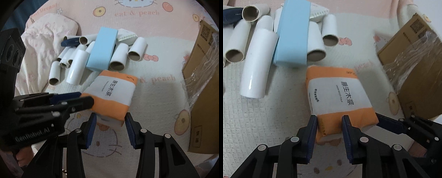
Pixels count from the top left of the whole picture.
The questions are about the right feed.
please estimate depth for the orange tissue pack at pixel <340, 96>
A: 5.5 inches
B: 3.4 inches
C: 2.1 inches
A
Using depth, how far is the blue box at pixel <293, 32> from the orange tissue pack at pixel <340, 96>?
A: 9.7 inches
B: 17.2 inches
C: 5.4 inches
C
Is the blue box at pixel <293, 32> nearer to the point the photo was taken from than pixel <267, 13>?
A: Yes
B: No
A
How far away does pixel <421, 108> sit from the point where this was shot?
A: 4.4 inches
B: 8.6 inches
B
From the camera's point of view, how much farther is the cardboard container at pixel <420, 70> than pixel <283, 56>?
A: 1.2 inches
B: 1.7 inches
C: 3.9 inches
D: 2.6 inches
B
